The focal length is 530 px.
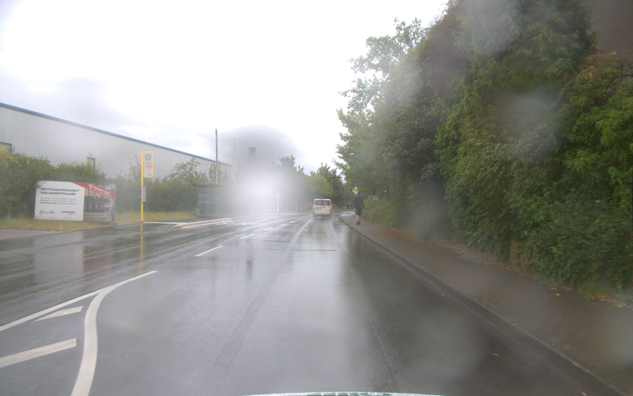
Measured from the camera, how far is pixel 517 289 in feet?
26.7

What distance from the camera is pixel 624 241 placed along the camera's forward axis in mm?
7374

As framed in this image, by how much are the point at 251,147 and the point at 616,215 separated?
57.3 m

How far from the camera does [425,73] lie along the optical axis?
1835 cm

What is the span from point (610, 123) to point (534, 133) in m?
1.51

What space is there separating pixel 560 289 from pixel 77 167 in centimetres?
2826

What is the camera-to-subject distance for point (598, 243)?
767 cm

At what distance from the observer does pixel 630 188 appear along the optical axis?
7.62 metres

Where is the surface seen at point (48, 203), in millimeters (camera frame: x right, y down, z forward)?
(-12654, 369, 24633)

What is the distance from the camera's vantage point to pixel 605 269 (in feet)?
25.6

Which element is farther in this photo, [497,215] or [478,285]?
[497,215]

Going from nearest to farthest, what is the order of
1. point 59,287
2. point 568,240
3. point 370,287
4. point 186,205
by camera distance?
point 568,240 < point 370,287 < point 59,287 < point 186,205

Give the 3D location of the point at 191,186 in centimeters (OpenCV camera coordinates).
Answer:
(-1045, -64, 4283)

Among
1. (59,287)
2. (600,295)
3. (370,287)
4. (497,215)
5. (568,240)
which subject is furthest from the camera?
(59,287)

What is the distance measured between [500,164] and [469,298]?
8.72 ft

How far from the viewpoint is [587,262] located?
795cm

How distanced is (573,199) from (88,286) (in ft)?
74.6

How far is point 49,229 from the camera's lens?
21680 millimetres

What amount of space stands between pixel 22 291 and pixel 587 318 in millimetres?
23388

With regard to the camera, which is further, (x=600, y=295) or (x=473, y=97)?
(x=473, y=97)

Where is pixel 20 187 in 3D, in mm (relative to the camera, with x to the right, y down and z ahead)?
(-12986, -276, 22985)

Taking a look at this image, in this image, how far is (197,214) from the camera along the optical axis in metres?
40.1
